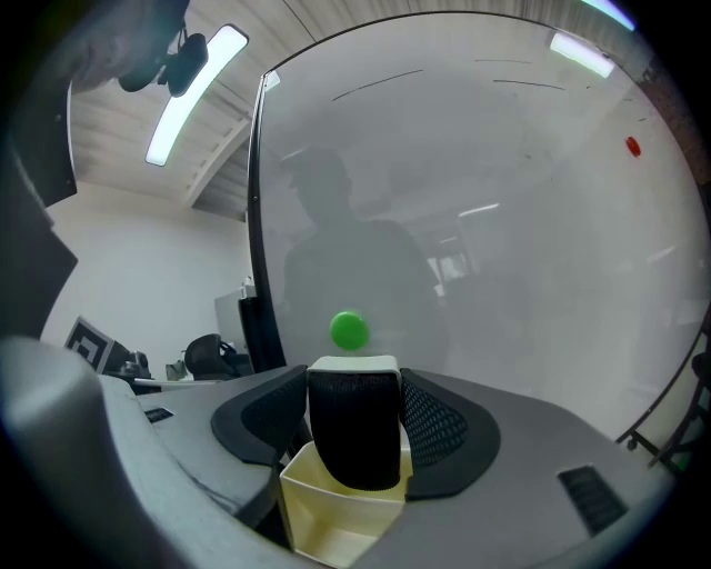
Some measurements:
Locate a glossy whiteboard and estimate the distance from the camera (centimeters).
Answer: (501, 222), 10 cm
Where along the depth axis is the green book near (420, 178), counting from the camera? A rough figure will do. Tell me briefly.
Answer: The camera can't see the green book from here.
